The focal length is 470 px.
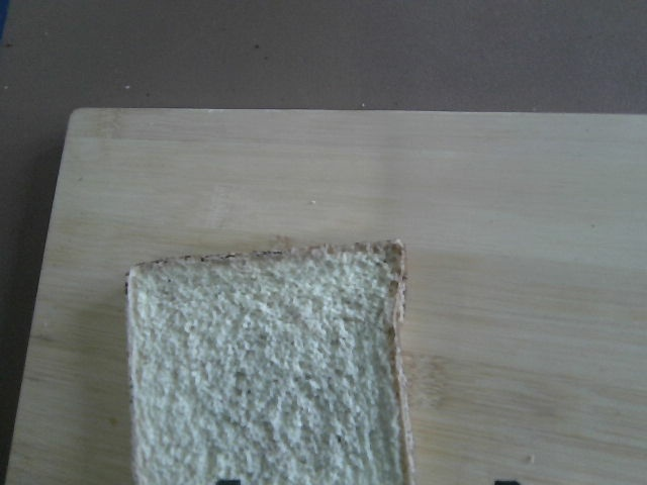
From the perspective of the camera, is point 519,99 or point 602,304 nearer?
point 602,304

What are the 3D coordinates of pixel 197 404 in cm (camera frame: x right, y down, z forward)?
(-4.9, 6.3, 17.9)

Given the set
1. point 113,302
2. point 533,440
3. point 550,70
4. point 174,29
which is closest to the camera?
point 533,440

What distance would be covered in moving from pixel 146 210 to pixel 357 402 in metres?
0.123

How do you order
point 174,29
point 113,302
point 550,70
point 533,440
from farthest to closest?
point 174,29 > point 113,302 > point 550,70 > point 533,440

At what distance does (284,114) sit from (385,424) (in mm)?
130

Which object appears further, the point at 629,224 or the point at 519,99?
the point at 519,99

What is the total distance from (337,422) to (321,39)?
0.163 metres

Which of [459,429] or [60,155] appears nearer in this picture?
[459,429]

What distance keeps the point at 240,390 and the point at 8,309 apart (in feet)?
0.456

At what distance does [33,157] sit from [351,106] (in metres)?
0.170

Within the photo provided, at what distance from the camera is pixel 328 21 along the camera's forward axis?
214 mm

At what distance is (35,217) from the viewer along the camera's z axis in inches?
9.34

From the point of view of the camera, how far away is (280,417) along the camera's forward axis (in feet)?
0.563

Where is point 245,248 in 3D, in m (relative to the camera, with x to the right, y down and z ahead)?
(-0.033, 0.003, 0.194)

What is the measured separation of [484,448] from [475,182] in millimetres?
94

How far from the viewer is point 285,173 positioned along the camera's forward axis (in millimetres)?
195

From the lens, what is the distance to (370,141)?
18.9cm

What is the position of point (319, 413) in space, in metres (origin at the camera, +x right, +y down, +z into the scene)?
(-0.002, 0.062, 0.168)

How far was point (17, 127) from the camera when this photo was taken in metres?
0.251

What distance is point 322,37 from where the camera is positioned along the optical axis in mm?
213

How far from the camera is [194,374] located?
18.0 centimetres

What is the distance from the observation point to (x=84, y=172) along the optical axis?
22.2 cm
